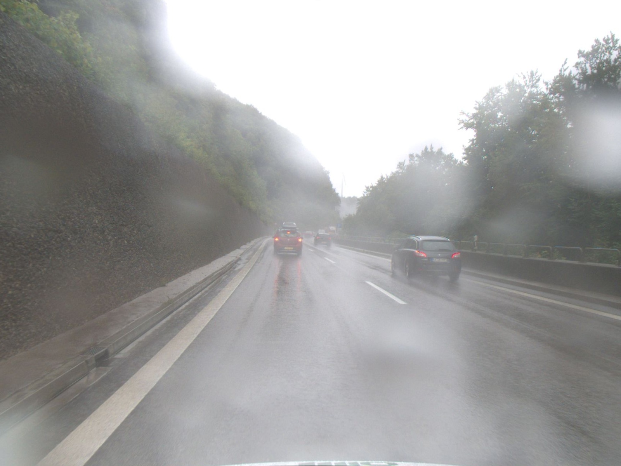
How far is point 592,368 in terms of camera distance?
23.8 feet

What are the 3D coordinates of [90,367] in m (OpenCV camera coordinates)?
(-2.34, 1.36, 6.69)

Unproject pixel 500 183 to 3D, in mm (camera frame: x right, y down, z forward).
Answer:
(17849, -4467, 58736)

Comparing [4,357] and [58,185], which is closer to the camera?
[4,357]

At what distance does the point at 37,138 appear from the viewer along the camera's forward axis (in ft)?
29.2

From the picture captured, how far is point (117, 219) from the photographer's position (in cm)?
1200

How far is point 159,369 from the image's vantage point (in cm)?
688

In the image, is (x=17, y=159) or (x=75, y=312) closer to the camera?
(x=17, y=159)

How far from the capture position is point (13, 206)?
754 cm

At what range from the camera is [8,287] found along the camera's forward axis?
683 cm

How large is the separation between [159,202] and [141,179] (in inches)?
54.7

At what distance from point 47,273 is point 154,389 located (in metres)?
2.94

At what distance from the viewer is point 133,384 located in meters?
6.15

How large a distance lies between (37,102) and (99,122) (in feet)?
11.4

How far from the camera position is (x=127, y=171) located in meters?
13.8

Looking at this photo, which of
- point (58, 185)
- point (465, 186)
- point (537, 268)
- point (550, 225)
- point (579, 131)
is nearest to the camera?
point (58, 185)

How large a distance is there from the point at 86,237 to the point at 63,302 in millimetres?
1825

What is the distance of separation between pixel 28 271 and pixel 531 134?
177ft

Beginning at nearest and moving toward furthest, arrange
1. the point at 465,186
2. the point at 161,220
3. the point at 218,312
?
1. the point at 218,312
2. the point at 161,220
3. the point at 465,186

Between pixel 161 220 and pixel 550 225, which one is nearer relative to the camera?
pixel 161 220

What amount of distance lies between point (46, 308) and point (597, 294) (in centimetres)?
1263

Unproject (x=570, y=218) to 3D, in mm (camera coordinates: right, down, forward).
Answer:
(18510, -974, 44407)

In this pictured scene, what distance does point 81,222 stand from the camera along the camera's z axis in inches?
387
